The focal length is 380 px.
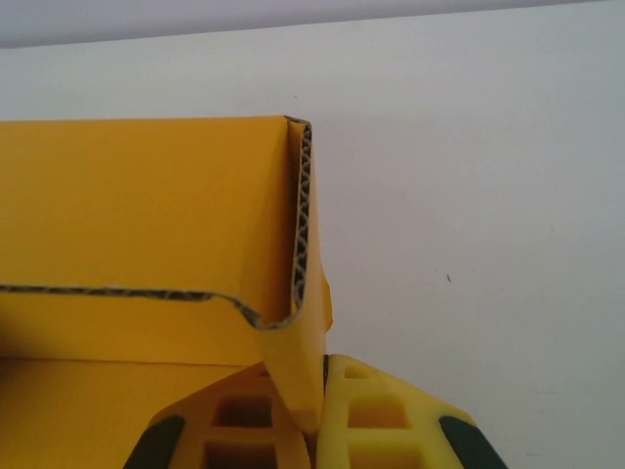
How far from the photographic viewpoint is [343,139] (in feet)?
1.056

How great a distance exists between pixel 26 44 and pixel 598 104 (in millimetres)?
606

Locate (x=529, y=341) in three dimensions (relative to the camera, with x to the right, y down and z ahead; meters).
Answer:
(0.131, 0.065, 0.230)

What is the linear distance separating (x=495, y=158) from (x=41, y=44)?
0.521 metres

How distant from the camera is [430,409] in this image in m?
0.066

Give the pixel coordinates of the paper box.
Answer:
(146, 195)

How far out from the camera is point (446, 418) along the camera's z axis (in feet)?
0.207

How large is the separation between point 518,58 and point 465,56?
4.6 centimetres

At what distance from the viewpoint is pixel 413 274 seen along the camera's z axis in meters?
0.259

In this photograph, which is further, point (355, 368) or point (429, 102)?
point (429, 102)

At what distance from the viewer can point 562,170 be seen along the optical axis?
0.927ft

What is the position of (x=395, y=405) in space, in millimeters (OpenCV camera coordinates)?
(15, 32, 71)

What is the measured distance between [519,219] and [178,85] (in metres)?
0.333

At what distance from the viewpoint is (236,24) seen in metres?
0.419

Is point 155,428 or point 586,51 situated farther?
point 586,51

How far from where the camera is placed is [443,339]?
9.30 inches

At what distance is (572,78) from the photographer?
1.063 feet

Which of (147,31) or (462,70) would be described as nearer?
(462,70)
